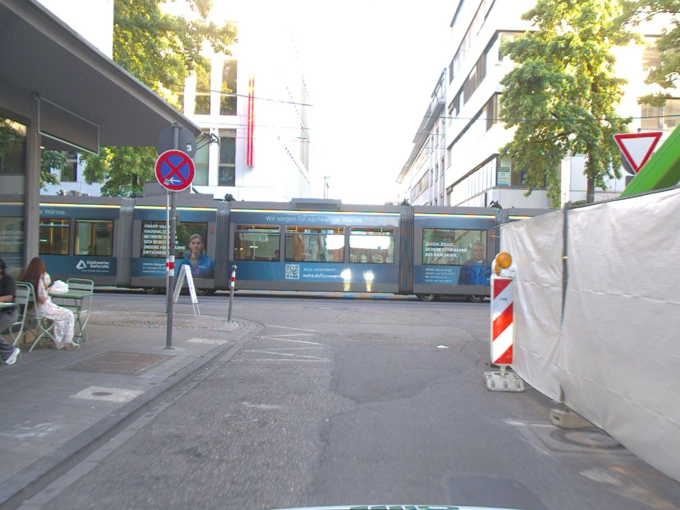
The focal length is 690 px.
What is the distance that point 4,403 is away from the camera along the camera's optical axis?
266 inches

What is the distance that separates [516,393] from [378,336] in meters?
5.71

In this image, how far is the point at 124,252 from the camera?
24689mm

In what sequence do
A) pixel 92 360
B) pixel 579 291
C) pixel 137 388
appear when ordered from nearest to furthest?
pixel 579 291 < pixel 137 388 < pixel 92 360

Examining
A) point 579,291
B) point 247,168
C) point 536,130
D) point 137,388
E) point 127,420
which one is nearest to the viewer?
point 579,291

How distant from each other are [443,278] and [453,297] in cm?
81

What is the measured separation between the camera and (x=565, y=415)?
249 inches

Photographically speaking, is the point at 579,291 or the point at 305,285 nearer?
the point at 579,291

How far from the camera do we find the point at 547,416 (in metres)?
7.13

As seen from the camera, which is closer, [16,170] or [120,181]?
[16,170]

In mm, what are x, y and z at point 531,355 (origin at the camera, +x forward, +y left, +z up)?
(7997, -2254, -1127)

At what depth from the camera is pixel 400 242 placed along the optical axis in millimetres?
24432

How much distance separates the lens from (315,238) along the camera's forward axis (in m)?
24.5

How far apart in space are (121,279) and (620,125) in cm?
2170

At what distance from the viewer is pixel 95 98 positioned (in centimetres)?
997

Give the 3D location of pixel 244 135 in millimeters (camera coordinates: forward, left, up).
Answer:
(35298, 4898, 5837)

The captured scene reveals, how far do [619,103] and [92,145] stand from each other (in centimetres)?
2519

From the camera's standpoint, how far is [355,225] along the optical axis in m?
24.5

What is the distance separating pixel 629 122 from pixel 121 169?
2227 cm

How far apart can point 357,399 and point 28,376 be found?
12.4 feet

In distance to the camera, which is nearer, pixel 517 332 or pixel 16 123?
pixel 517 332

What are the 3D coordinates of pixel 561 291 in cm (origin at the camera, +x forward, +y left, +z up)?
(662, -216, -34)

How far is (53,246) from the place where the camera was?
2488 centimetres
